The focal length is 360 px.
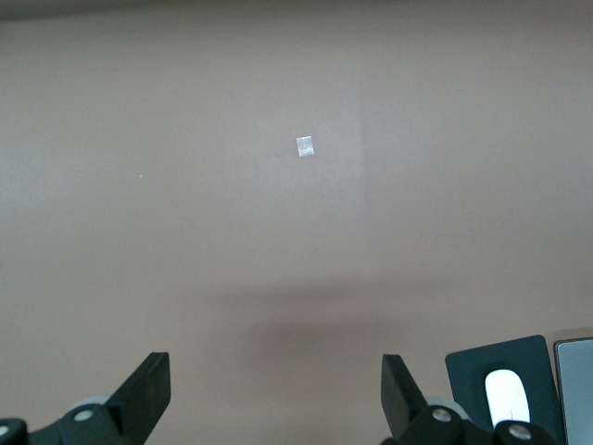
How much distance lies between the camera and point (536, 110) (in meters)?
0.547

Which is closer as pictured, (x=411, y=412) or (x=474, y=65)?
(x=411, y=412)

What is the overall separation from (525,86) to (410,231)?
0.281 metres

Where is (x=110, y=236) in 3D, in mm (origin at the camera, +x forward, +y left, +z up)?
(607, 321, -18)

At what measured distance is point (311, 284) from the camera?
0.589 m

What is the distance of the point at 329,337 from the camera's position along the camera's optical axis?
23.36 inches

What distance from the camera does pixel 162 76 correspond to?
0.582m

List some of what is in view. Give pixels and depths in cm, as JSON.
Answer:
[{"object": "white mouse", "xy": [505, 394], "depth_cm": 56.1}]

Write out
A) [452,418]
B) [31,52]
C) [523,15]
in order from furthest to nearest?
[31,52] → [523,15] → [452,418]

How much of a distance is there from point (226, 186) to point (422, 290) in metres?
0.360

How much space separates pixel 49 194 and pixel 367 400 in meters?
0.642

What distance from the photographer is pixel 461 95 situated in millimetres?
553

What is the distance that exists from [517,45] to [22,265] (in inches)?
34.98

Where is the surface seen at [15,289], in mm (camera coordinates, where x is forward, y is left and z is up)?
(626, 500, -111)

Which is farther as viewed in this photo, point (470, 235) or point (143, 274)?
point (143, 274)

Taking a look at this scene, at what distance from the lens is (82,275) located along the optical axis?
615mm

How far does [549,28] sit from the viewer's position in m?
0.537

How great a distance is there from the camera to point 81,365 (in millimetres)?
627
